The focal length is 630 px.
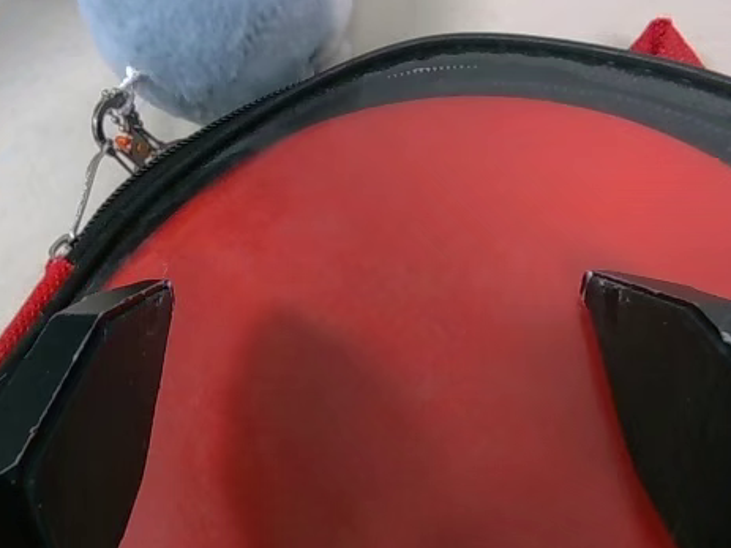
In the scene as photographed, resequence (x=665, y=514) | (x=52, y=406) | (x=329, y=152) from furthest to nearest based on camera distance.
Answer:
(x=329, y=152), (x=665, y=514), (x=52, y=406)

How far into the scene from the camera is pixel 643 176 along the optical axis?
12.3cm

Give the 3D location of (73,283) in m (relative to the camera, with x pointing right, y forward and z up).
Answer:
(-0.057, 0.117, -0.002)

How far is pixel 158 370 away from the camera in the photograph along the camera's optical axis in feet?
0.305

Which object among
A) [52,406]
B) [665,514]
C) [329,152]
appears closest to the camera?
[52,406]

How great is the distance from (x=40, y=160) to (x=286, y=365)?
12.8cm

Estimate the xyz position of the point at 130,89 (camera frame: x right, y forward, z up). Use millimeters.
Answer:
(-56, 142, 44)

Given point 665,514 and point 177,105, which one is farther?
point 177,105

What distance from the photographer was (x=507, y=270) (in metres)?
0.114

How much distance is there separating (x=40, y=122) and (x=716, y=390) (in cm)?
19.8

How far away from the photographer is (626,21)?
0.172m

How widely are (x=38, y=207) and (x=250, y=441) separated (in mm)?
115

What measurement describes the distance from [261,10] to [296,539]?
0.345 feet

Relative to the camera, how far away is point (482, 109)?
134mm

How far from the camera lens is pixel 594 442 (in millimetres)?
97

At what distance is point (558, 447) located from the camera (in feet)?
0.319

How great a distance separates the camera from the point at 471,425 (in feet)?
0.331

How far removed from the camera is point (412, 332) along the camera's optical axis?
109 millimetres

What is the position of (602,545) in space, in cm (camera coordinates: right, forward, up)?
(3.1, 8.9, -3.6)

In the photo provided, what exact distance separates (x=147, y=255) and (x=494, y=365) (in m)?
0.067

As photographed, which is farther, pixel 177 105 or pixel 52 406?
pixel 177 105

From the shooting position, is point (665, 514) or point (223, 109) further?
point (223, 109)

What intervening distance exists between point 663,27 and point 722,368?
0.384 feet
